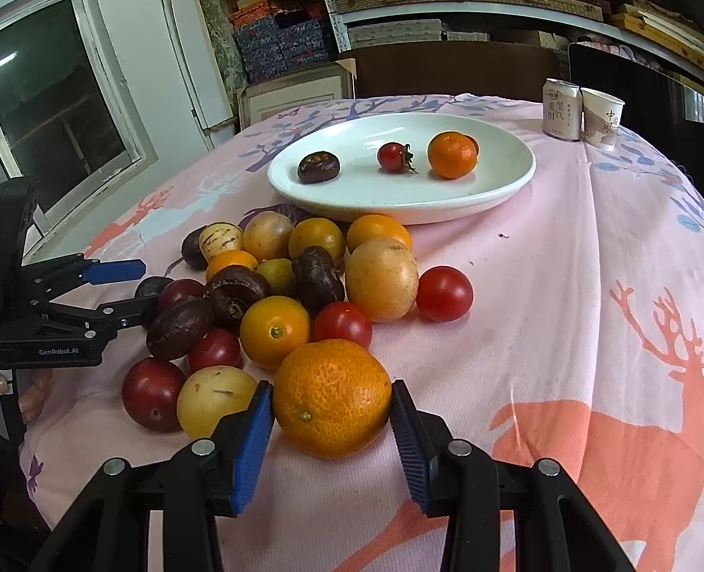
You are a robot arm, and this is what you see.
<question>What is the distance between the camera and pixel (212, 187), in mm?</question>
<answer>I'd say 387 millimeters.</answer>
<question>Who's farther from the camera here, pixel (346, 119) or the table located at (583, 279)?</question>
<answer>Pixel (346, 119) sits farther back.</answer>
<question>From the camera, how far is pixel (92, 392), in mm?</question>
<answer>It's roughly 159 millimeters from the lens.</answer>
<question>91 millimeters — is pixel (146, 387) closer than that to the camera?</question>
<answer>no</answer>
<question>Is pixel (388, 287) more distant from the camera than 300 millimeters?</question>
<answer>no</answer>
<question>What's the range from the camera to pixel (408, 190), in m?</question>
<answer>I'd estimate 0.262 meters.</answer>
